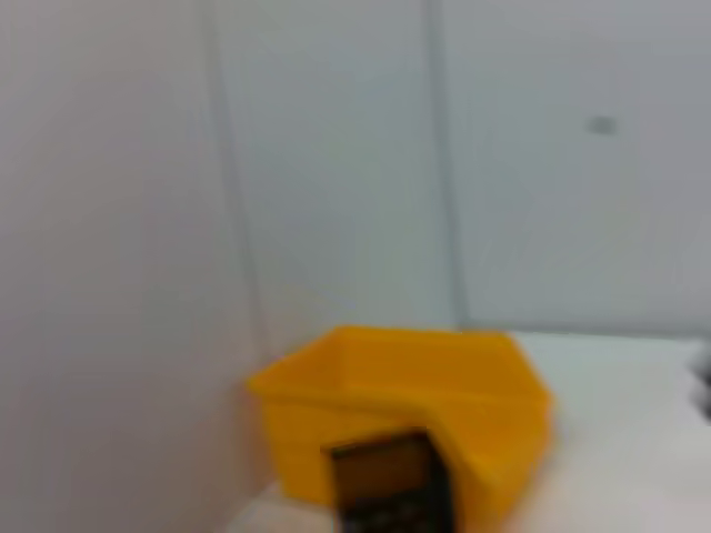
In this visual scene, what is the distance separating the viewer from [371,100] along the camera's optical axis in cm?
83.4

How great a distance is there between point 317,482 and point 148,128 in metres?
0.317

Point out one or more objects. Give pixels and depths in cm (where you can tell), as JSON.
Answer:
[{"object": "pen holder", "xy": [390, 489], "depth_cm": 40.9}, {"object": "trash can", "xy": [410, 399]}]

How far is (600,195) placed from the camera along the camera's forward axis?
83.1 centimetres

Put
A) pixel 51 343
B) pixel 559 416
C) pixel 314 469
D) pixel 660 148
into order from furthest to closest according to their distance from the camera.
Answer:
pixel 660 148, pixel 559 416, pixel 314 469, pixel 51 343

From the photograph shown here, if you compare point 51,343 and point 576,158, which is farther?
point 576,158

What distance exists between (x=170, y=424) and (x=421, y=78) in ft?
1.858

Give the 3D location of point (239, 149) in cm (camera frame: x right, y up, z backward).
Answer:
(-10.1, 11.3, -63.3)

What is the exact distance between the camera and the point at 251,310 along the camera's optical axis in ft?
2.116

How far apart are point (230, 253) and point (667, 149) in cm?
51.5

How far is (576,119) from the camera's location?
0.823 meters

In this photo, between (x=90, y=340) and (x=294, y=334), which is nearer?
(x=90, y=340)

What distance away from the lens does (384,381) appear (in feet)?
2.100

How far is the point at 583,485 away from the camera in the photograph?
0.538 meters

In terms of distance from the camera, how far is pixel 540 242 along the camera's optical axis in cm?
88.0

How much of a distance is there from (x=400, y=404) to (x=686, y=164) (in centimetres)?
50.8

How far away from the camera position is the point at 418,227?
936mm

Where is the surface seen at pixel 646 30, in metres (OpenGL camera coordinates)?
(0.332, 0.267, -0.763)
